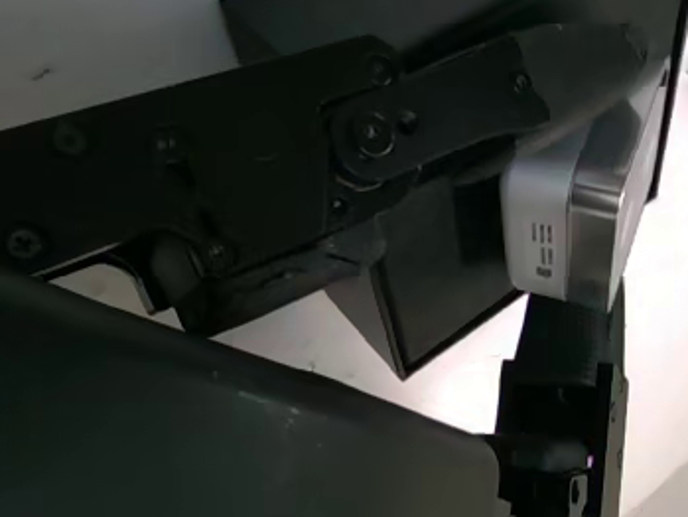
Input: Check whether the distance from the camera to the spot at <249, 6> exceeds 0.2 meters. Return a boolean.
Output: False
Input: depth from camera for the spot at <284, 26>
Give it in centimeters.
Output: About 13.5 centimeters.
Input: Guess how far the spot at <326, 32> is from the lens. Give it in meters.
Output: I'd say 0.131 meters.
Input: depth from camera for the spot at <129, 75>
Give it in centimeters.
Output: The camera is 14.5 centimeters from the spot at <129, 75>.
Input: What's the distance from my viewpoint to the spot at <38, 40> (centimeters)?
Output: Looks like 13.3 centimeters.
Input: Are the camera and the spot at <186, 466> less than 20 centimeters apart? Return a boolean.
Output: True
